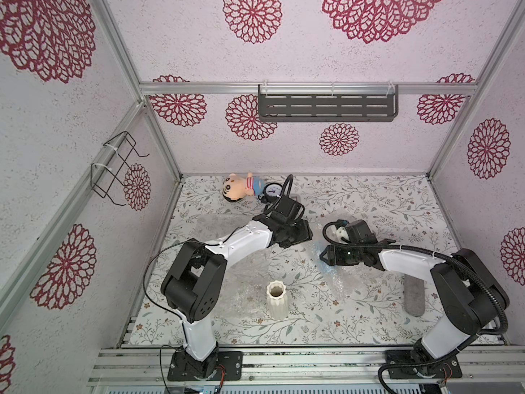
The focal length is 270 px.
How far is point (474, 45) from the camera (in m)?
0.858
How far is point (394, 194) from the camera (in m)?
1.173
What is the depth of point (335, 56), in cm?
88.3
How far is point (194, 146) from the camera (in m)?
1.162
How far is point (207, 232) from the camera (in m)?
1.044
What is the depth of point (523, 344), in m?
0.794
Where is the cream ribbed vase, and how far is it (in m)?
(277, 306), 0.732 m
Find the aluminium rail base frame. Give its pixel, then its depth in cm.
(111, 365), 76.8 cm
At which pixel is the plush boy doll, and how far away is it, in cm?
(234, 188), 108.9 cm
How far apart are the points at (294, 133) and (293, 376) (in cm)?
86.0
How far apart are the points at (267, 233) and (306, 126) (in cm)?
60.2
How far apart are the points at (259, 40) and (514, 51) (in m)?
0.784
